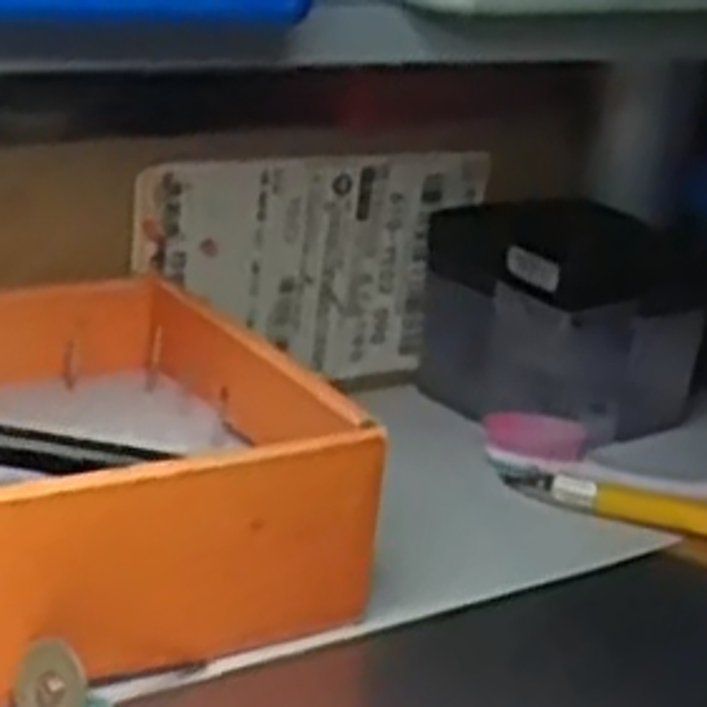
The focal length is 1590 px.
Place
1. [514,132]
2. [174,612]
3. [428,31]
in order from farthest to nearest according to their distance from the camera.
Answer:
[514,132] → [428,31] → [174,612]

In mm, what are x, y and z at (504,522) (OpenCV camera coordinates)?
(43, 48, 450)

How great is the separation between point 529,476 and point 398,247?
3.70 inches

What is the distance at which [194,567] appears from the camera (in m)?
0.349

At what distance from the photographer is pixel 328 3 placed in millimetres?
402

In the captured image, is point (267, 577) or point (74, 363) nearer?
point (267, 577)

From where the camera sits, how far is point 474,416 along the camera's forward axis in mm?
501

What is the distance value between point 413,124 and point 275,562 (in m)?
0.245

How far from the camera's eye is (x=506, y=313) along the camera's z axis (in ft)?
1.610

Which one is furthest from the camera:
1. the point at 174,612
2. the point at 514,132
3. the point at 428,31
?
the point at 514,132

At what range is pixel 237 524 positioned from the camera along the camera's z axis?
0.350 meters

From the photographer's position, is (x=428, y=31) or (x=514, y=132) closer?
(x=428, y=31)

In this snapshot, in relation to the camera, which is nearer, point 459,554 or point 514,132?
point 459,554

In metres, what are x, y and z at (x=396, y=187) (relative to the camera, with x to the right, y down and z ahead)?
(0.014, -0.053, 0.507)

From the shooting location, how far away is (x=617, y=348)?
0.495 meters

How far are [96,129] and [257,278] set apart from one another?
6.7cm

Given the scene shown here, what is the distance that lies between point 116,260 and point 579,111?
178 millimetres

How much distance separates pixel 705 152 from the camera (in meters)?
0.538

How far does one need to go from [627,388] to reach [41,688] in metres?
0.238

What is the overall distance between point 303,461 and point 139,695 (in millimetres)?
62

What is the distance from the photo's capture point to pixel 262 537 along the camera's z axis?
35.5cm

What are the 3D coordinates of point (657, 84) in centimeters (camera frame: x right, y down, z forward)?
(10.4, -9.2, 54.5)

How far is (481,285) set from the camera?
1.628 feet
